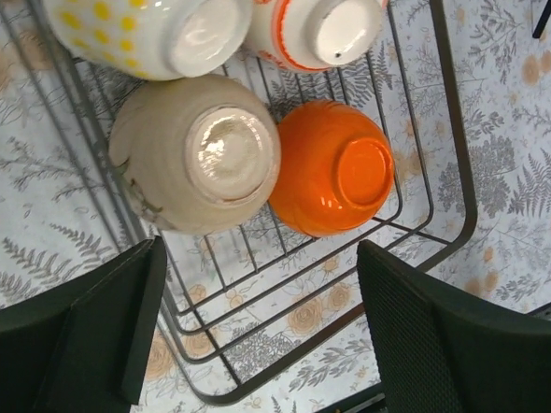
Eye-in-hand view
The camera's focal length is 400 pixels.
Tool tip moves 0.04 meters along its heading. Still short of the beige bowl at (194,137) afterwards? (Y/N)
Y
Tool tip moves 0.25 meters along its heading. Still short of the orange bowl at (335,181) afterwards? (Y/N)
N
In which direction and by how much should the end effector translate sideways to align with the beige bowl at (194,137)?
left: 3.7 centimeters
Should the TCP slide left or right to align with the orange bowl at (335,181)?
right
